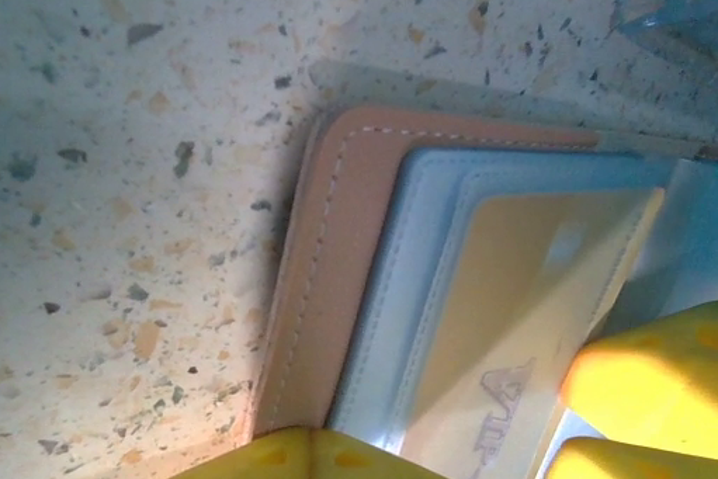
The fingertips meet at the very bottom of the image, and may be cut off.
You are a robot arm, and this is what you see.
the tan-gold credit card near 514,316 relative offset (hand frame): right by 3.8 cm, up by 1.7 cm and forward by 1.9 cm
